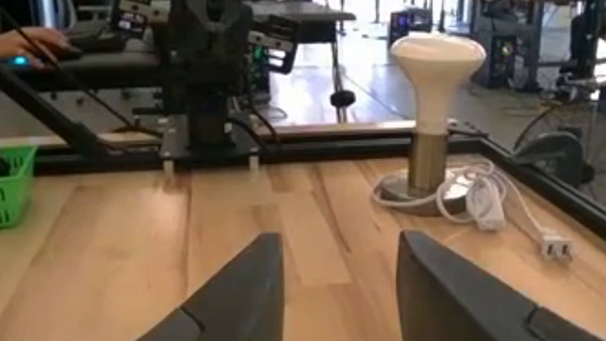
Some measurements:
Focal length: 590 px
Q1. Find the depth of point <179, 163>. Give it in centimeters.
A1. Approximately 74.4 cm.

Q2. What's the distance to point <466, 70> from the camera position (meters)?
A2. Approximately 0.579 m.

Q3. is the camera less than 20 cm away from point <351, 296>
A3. No.

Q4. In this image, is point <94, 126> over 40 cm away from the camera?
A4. Yes.

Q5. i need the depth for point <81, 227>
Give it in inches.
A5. Approximately 23.2 in.

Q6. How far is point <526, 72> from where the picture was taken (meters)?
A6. Approximately 4.625 m.

